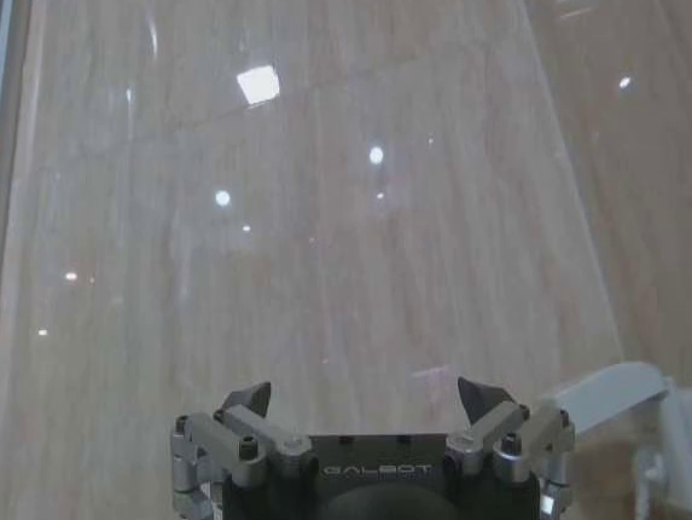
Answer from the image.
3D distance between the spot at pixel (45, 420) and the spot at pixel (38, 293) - 17.7 centimetres
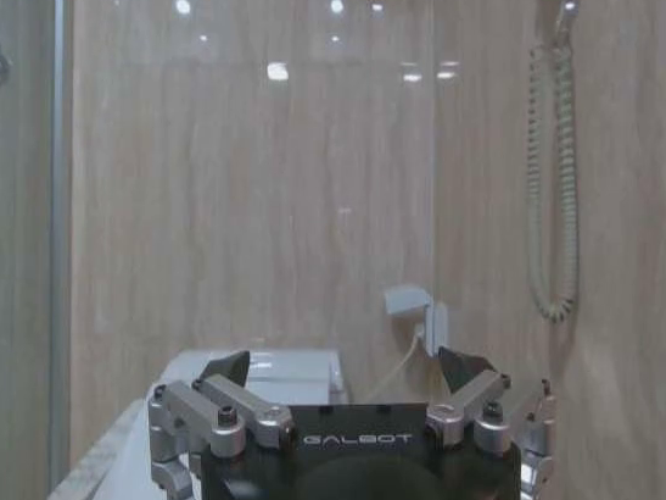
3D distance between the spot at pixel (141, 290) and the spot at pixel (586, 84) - 105.0 centimetres
